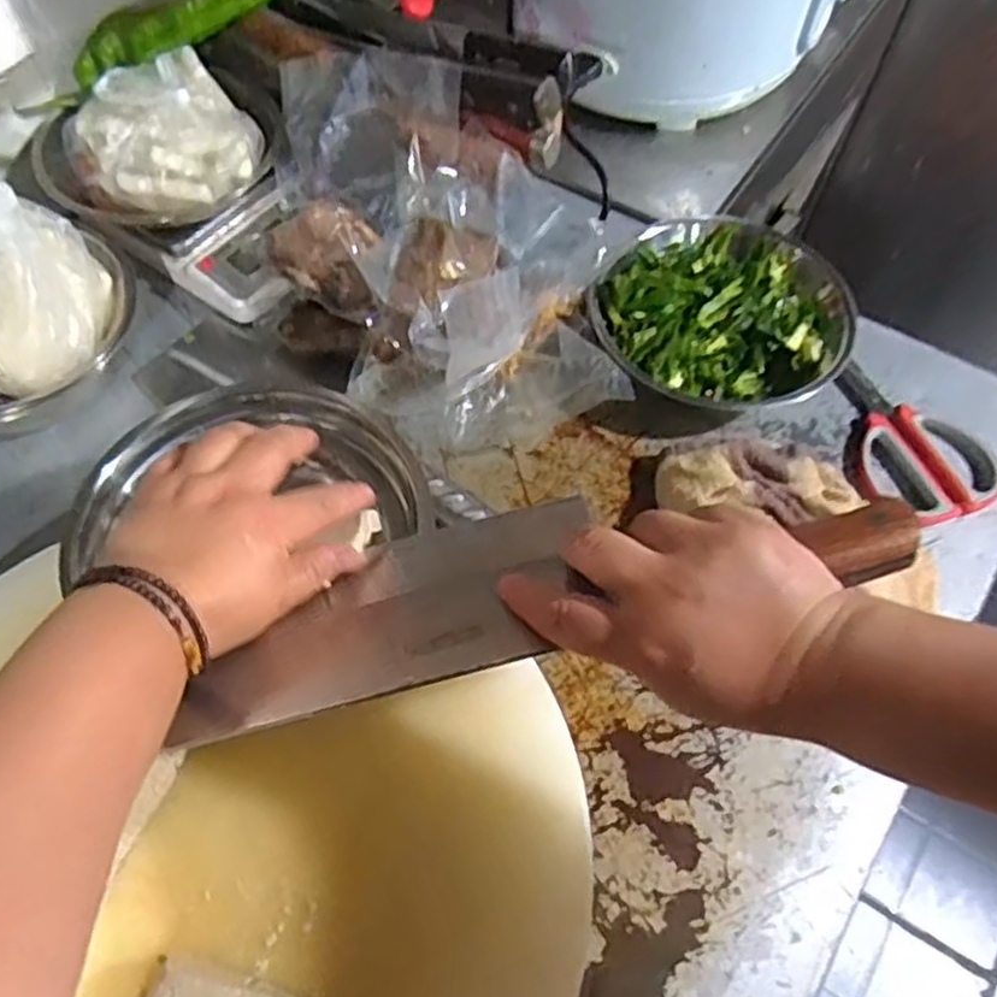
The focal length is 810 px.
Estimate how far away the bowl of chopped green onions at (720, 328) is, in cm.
62.4
